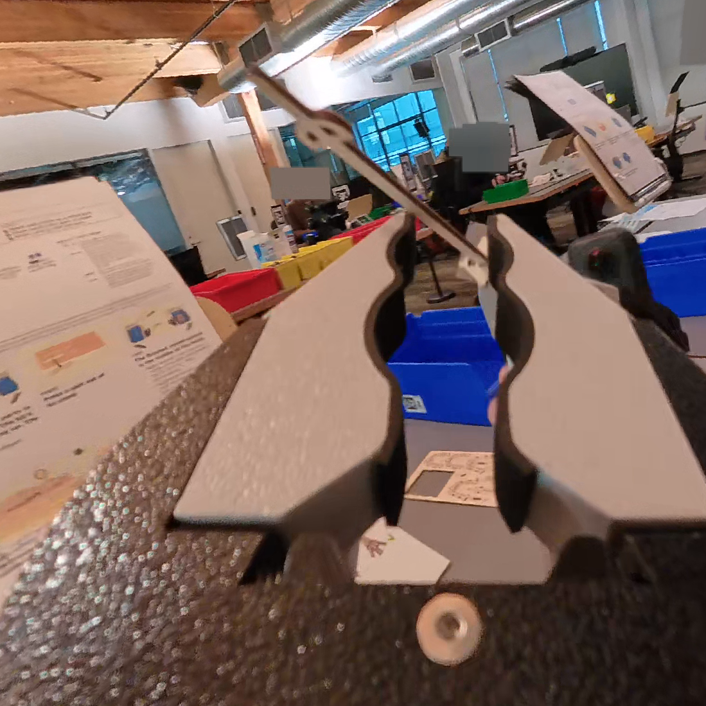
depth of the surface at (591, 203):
3969mm
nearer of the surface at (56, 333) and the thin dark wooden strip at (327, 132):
the thin dark wooden strip at (327, 132)
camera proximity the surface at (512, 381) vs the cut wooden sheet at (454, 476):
the surface at (512, 381)
